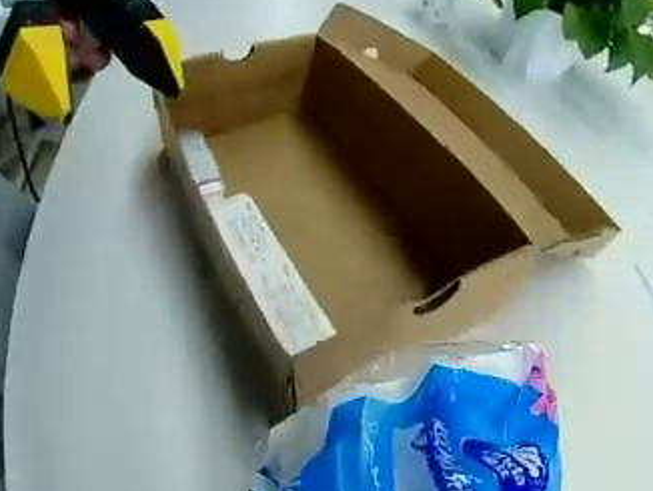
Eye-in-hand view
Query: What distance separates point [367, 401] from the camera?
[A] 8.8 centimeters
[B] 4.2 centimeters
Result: A
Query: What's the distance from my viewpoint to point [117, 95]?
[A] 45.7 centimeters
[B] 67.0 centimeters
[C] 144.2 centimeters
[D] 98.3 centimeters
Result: A
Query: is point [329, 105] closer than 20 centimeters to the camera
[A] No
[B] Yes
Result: A
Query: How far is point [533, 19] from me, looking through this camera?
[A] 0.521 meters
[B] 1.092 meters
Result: A
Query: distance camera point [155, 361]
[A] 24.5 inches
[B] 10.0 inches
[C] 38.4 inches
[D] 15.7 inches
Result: B
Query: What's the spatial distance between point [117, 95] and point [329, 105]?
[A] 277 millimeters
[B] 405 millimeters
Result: A
